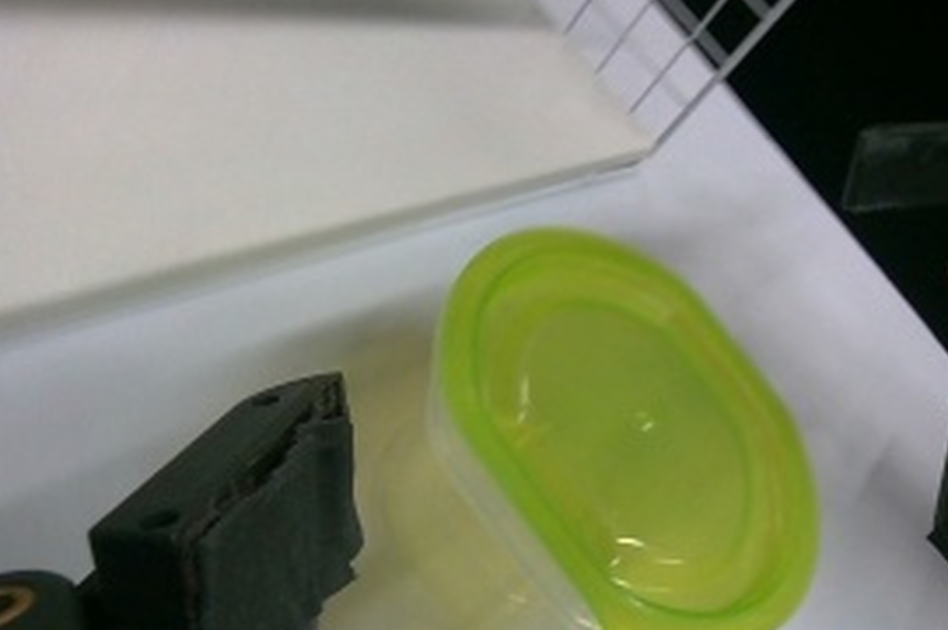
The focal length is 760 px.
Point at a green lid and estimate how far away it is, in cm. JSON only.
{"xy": [620, 421], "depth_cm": 17.4}
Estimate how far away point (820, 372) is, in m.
0.37
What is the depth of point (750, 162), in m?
0.46
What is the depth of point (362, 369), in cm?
20.7
